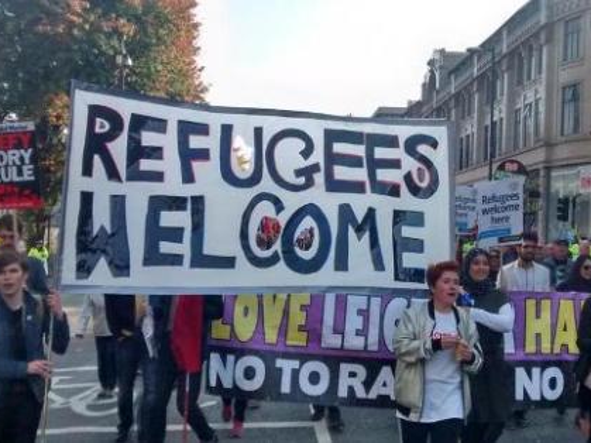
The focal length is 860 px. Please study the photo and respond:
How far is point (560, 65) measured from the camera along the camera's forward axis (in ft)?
126

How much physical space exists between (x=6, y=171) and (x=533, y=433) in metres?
5.17

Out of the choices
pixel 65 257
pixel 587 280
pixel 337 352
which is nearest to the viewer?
pixel 65 257

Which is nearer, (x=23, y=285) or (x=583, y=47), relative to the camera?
(x=23, y=285)

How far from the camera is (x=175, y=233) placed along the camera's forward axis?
5.51 metres

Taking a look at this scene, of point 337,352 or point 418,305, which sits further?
point 337,352

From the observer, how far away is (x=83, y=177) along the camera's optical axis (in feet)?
17.3

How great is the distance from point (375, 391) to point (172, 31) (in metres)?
24.0

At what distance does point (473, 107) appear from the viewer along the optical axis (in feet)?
181

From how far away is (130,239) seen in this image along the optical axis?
5384mm

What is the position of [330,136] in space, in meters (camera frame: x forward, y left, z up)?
(5.92, -0.24, 0.59)

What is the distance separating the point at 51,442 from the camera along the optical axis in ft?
24.4

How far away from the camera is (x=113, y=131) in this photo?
5381 mm

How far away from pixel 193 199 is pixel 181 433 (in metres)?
3.01

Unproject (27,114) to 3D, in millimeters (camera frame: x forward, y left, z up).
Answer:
(27717, 8566, 3404)

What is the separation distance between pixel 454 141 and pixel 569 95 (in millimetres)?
34248

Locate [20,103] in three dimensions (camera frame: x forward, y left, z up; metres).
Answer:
(27.47, 8.71, 3.73)

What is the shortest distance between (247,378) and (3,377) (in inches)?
104

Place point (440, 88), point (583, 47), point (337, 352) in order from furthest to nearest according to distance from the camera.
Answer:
point (440, 88), point (583, 47), point (337, 352)

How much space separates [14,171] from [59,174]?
23.6m

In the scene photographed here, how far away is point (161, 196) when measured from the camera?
216 inches

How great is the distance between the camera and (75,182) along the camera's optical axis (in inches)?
206

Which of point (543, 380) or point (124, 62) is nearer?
point (543, 380)
